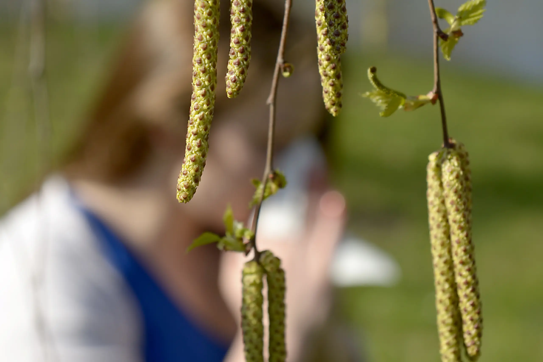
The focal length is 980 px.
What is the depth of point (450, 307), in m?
0.262
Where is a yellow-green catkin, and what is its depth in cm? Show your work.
Pixel: (462, 250)
Edges: (451, 149), (475, 359)
Span in pixels = sqrt((475 - 451)^2 + (359 - 149)^2) = 211 px
Actual span: about 5.5 cm
Depth = focal length * actual span / span in pixels = 980 * 5.5 / 211 = 25.5 cm
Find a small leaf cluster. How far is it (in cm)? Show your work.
Pixel: (393, 97)
Edges: (366, 92), (433, 102)
Span in pixels = sqrt((433 - 366)^2 + (102 - 92)^2) = 68 px
Actual span: about 1.7 cm
Depth = focal length * actual span / span in pixels = 980 * 1.7 / 68 = 24.5 cm
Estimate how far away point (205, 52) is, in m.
0.219
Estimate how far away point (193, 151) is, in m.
0.214
